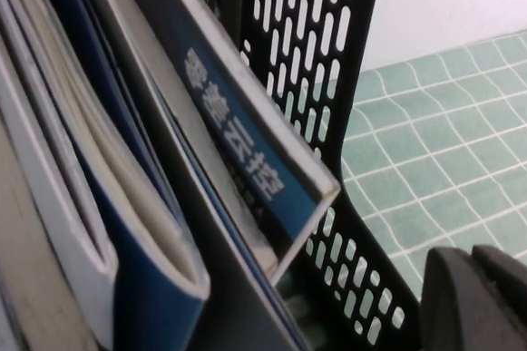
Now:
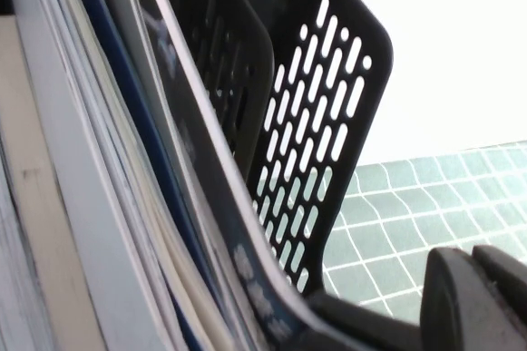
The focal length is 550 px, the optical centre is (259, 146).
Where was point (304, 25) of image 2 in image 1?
out of view
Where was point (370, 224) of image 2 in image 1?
[399, 126]
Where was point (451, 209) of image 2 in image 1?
[489, 102]
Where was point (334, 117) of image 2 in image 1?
[334, 0]
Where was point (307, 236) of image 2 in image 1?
[322, 140]
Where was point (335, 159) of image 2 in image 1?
[340, 49]
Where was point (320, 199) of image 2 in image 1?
[331, 97]
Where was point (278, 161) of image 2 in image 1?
[282, 64]
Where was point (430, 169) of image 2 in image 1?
[462, 60]
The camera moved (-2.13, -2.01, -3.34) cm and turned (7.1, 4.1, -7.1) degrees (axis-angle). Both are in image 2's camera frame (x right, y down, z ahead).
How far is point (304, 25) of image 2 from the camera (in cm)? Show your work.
Match in image 1: out of view, so can't triangulate
Depth ≈ 37.5 cm
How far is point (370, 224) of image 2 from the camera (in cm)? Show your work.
Match in image 1: (399, 126)
Lens distortion: small
With the camera's turn undone = (399, 126) rotated by (-7.1, -4.1, 7.1) degrees = (356, 209)
Shift in y = 209 - 224 = -15 px
Pixels from centre = 209 - 146 = 63 px
Depth = (focal length × move down - pixels from centre × move ahead) / shift = (550 × (-2.01) - 63 × (-3.34)) / (-15) = (-1105.5 - (-210.42)) / (-15) = -895.08 / (-15) = 59.7 cm
